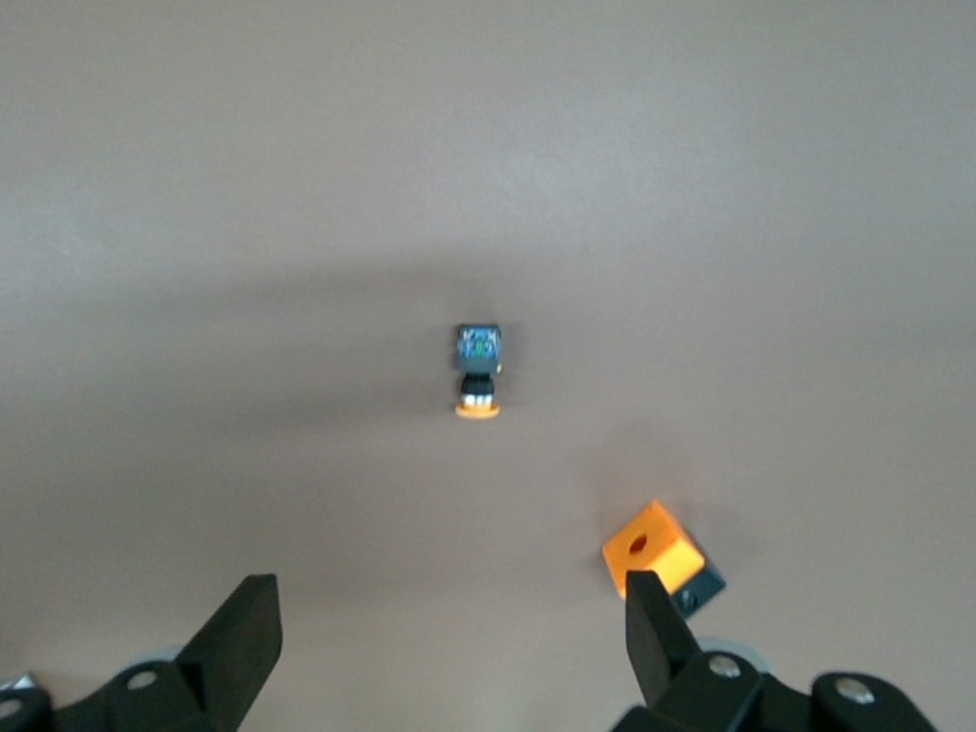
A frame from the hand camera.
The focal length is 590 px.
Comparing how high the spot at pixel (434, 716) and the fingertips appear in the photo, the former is lower.
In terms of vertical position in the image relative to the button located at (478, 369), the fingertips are further down.
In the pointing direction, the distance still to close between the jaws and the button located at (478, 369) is 34 centimeters.
